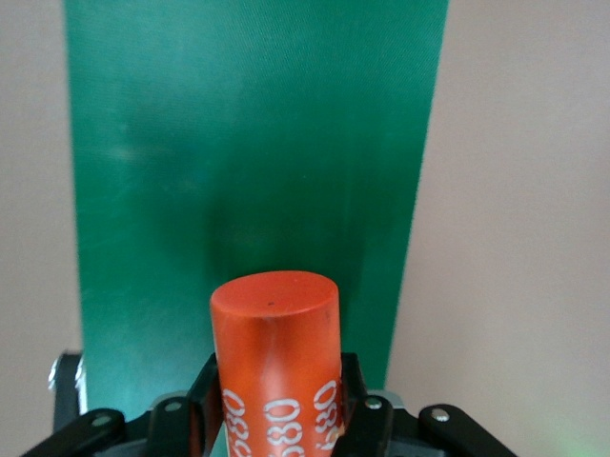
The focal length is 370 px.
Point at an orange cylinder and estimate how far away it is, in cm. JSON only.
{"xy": [274, 318], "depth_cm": 11.8}
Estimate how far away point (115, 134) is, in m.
0.144
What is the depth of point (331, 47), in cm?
15.0
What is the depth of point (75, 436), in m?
0.100
